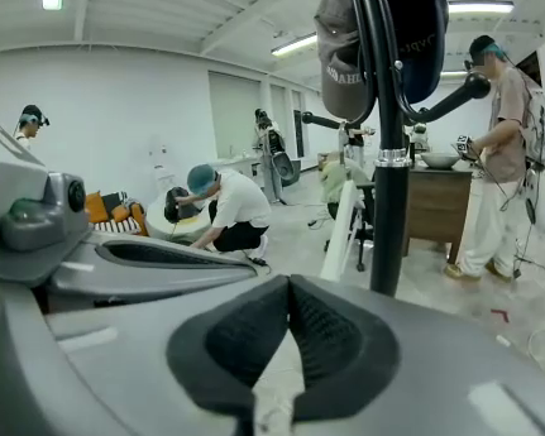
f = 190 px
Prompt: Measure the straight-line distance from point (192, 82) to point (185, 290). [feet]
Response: roughly 12.5 ft

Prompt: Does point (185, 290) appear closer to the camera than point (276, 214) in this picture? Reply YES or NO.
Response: YES

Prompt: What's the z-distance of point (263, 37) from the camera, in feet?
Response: roughly 7.8 ft

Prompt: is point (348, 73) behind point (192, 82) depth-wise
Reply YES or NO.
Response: NO

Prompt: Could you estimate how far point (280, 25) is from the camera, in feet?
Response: roughly 6.8 ft

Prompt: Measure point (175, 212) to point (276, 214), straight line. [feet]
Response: roughly 4.6 ft

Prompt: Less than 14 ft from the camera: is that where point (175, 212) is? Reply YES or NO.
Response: YES

